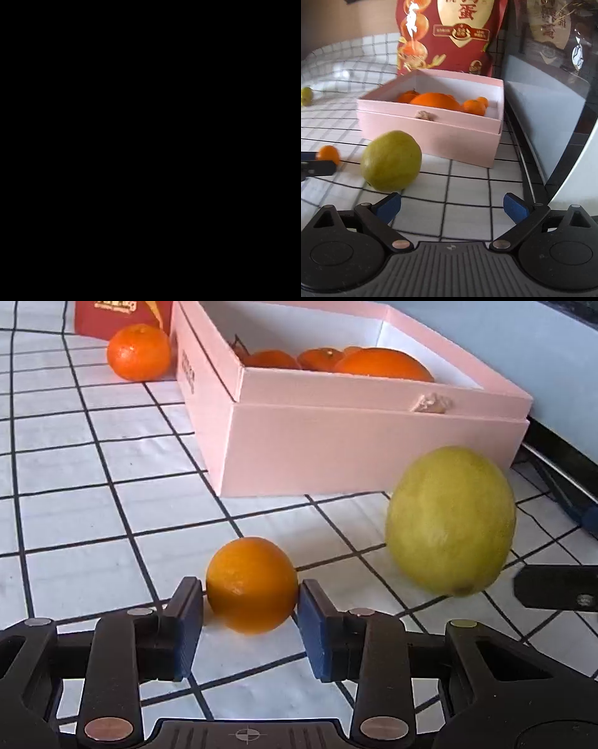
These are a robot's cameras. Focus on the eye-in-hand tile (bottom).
The estimated distance from the pink box at (343, 435) to the loose tangerine at (139, 352) is 16 cm.
The camera depth at the pink box at (343, 435) is 22 cm.
Given the small orange at (253, 584) and the loose tangerine at (139, 352), the farther one from the lens is the loose tangerine.
The loose tangerine at (139, 352) is roughly 5 cm across.
The large yellow-green fruit at (451, 519) appears at a camera distance of 17 cm.
